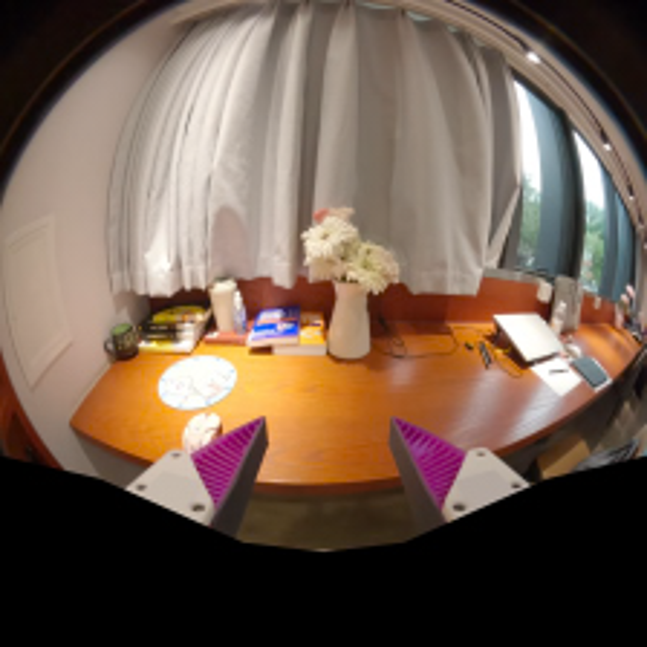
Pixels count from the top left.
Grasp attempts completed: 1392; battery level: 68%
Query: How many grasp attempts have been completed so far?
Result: So far, 1392 grasp attempts have been completed.
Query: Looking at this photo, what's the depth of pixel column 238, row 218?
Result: Roughly 62.5 cm.
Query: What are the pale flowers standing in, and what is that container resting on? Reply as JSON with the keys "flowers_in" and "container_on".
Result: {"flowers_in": "white vase", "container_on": "wooden desk"}
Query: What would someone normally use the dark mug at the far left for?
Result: It is normally used for holding and drinking beverages such as coffee or tea.
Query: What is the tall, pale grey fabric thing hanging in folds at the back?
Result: A curtain
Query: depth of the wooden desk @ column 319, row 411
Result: Roughly 51.4 cm.
